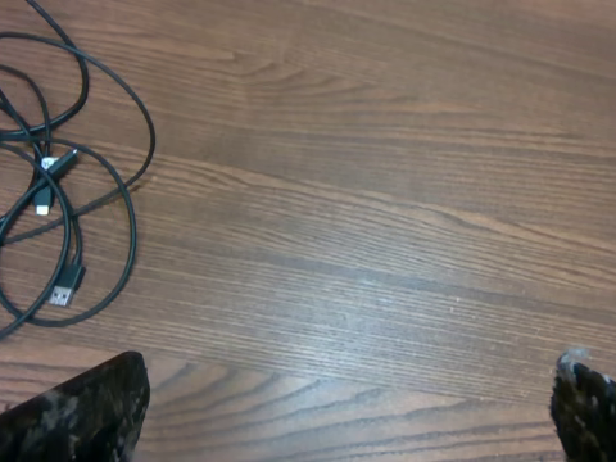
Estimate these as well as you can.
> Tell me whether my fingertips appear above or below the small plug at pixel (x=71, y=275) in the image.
below
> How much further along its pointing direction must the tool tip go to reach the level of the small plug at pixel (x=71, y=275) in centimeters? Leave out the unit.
18.3
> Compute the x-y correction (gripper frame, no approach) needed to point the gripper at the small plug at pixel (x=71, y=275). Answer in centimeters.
left by 20.6; down by 8.7
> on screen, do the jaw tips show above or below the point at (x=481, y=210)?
below
